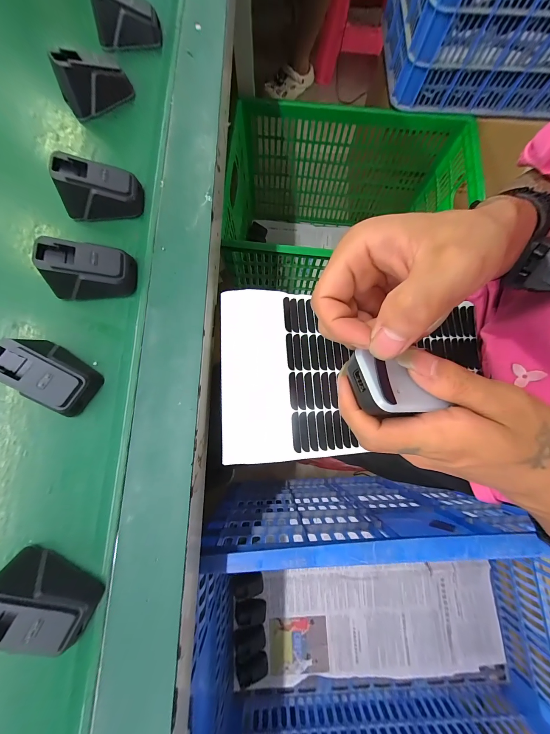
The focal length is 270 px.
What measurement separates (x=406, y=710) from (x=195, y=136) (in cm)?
104.2

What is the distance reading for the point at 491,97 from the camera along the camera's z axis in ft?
2.25

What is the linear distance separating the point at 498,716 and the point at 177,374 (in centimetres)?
91.4

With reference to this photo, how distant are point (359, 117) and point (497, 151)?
772mm

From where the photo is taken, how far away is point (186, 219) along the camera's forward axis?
0.27 metres

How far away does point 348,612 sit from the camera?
1.976ft

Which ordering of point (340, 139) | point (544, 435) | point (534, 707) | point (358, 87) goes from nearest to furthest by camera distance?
point (544, 435)
point (534, 707)
point (340, 139)
point (358, 87)

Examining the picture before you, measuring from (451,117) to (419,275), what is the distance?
953mm

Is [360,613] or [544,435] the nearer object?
[544,435]

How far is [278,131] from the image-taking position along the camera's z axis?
78.2 cm

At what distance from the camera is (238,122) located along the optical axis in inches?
29.48

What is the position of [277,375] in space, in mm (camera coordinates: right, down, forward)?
(2, 8, 261)

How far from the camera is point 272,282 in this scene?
815 mm

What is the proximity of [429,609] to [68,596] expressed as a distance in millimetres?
765

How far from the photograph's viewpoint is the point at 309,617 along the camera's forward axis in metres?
0.60

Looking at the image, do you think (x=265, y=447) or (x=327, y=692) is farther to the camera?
(x=327, y=692)

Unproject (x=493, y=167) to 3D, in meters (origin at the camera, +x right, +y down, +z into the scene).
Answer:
(0.932, -0.851, 1.136)

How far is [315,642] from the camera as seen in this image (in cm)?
59.3

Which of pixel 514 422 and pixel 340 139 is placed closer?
pixel 514 422

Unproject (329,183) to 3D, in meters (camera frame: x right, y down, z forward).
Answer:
(0.192, -0.640, 0.929)

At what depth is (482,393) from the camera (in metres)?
0.14

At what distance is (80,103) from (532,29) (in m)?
0.93

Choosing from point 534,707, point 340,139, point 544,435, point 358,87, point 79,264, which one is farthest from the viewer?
point 358,87
